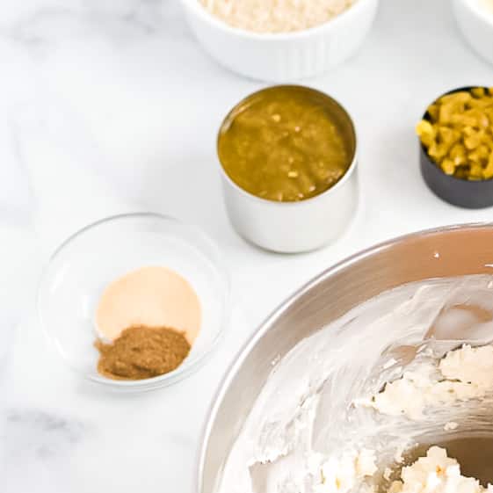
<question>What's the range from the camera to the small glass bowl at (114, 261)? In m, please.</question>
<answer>0.835</answer>
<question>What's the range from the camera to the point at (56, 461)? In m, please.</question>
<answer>0.793</answer>
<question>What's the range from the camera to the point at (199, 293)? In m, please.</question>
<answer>0.828</answer>
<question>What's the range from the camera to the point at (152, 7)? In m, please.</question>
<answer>0.884</answer>
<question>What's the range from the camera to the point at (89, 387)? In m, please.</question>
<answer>0.806</answer>
